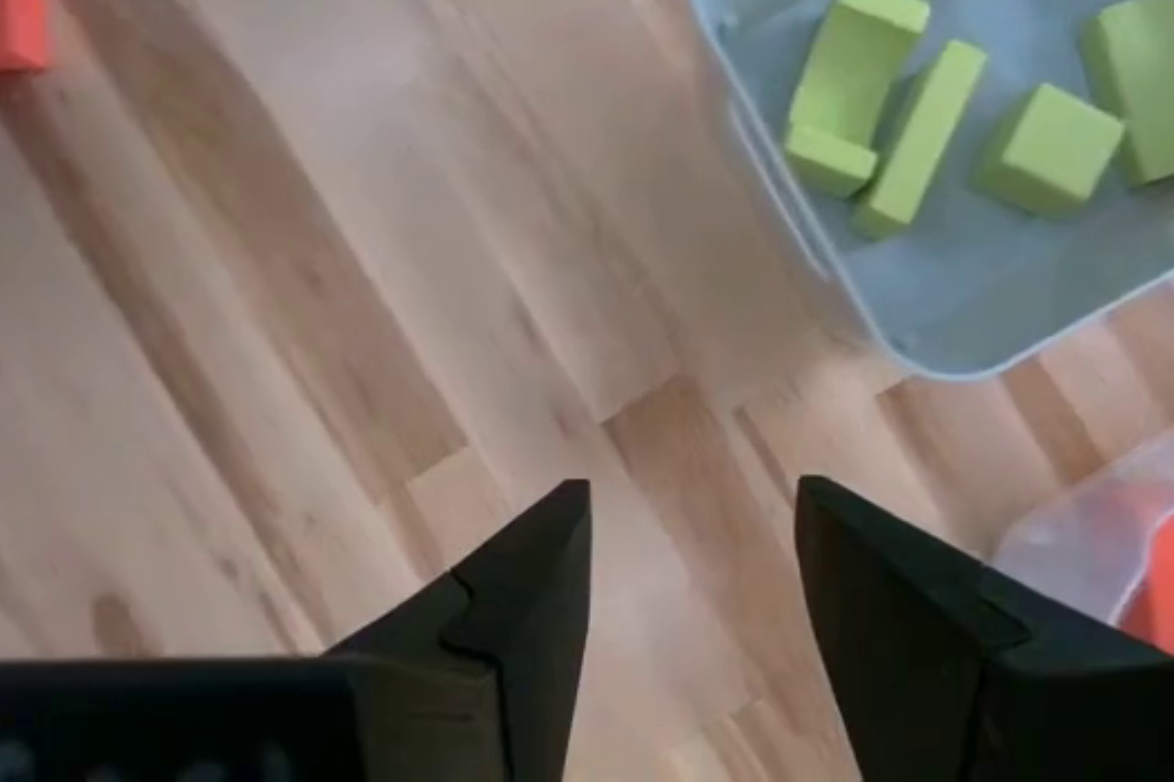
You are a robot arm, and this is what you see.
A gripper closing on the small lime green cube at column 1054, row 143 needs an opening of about 0.035 m.
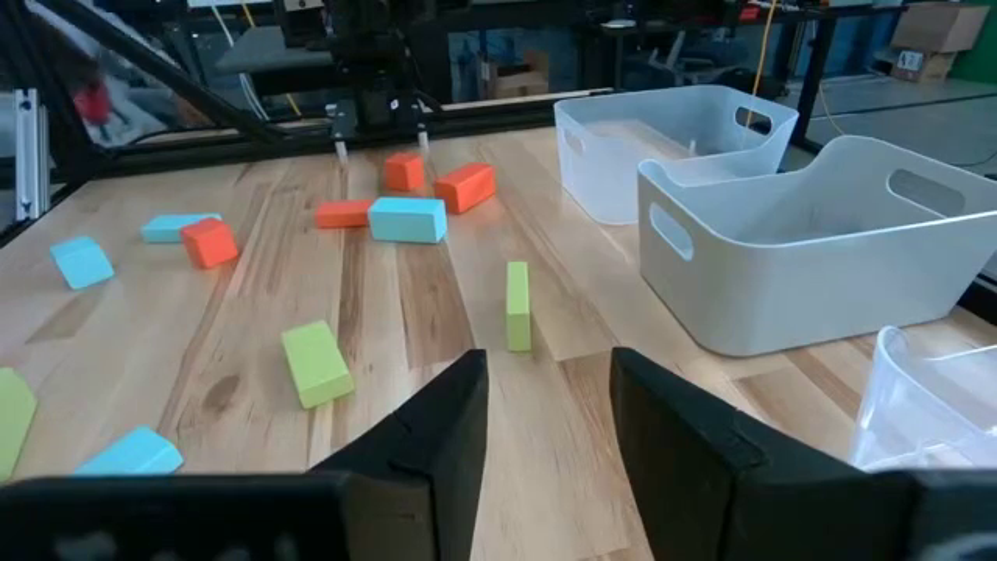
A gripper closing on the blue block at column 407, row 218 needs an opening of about 0.037 m.
